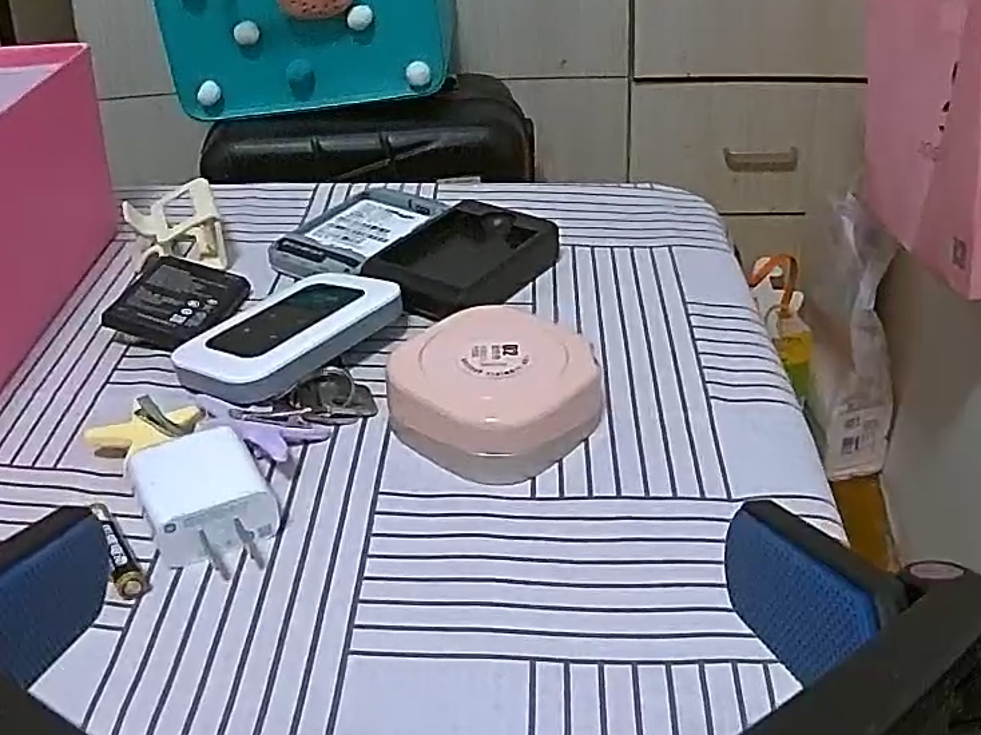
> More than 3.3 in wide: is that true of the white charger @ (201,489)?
no
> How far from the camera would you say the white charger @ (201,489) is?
0.330 m
